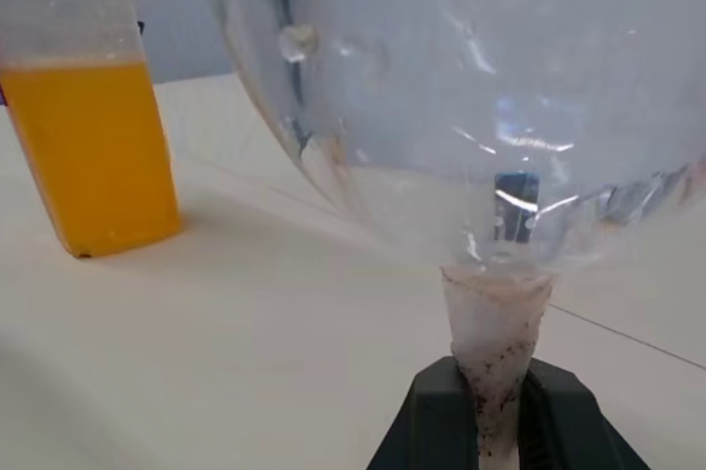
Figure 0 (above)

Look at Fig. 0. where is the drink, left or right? Left
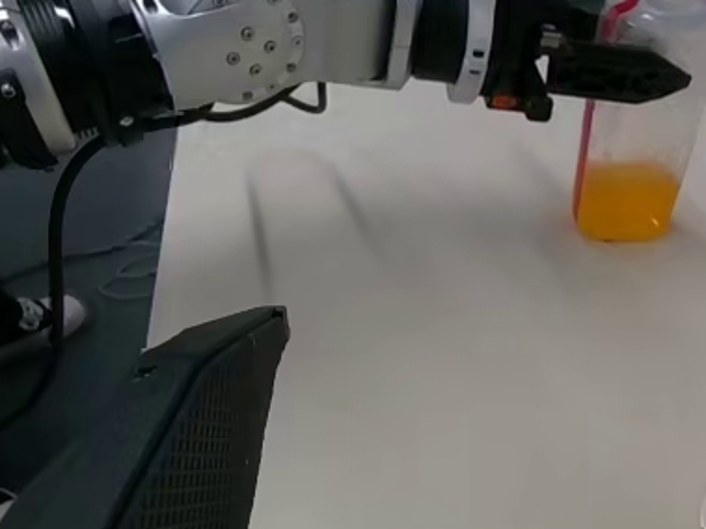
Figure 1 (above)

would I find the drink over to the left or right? Right
